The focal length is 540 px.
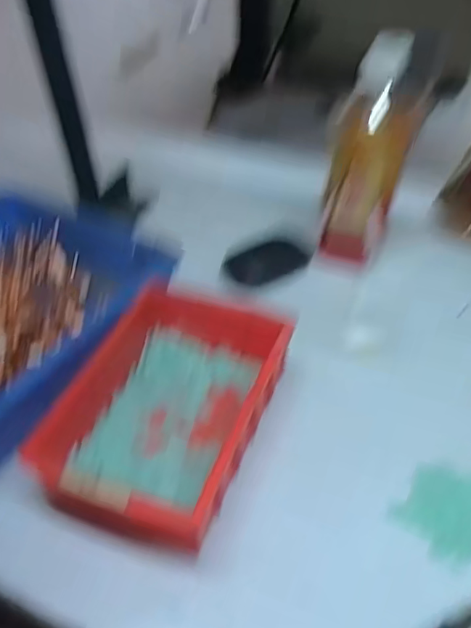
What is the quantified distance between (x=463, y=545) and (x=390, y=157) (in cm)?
33.2

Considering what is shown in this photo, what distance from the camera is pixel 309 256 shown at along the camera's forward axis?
579mm

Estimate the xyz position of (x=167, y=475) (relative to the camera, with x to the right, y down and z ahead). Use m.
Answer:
(-0.052, 0.123, 0.389)

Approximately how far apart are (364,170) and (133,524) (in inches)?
14.57

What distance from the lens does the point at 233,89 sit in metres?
0.922

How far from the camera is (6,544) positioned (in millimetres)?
352

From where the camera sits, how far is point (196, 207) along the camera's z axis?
66.3cm

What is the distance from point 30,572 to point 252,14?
0.820 m

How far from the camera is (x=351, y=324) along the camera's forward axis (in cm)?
50.4

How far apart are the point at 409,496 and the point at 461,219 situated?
0.320 meters

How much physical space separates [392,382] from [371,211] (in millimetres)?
168

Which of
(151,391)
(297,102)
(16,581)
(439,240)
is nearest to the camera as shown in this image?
(16,581)

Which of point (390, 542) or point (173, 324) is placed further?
point (173, 324)

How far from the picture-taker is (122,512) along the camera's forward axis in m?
0.308

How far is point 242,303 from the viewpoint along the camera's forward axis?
0.514 meters

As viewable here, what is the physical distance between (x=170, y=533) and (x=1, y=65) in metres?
0.689

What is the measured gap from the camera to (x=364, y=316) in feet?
1.679

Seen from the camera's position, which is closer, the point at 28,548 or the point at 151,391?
the point at 28,548

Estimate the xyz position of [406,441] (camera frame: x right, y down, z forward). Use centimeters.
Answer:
(13.3, 10.1, 41.8)

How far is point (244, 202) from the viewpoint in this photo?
68.5cm

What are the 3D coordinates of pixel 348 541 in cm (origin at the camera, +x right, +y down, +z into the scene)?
(8.1, 16.1, 36.3)

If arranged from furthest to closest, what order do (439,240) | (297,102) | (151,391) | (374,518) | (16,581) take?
(297,102) → (439,240) → (151,391) → (374,518) → (16,581)
